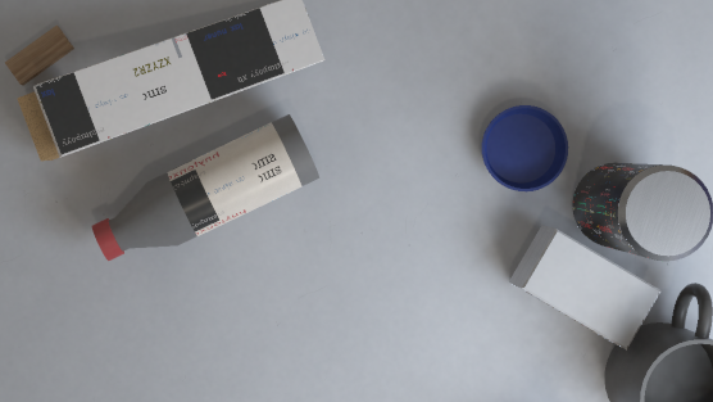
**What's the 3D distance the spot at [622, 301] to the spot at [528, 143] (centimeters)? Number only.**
14

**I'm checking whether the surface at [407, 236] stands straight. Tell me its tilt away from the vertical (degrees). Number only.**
90

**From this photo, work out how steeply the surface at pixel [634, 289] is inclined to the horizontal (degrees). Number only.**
0

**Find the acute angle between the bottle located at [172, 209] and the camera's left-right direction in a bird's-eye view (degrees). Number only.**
25

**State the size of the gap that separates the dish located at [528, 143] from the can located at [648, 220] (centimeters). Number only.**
2

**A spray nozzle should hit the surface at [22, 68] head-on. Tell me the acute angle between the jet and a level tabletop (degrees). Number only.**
90

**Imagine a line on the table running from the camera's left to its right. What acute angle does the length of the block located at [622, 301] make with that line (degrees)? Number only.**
31

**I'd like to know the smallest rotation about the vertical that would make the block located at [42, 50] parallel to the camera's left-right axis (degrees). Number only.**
36

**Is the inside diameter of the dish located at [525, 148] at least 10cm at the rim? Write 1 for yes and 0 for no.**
0

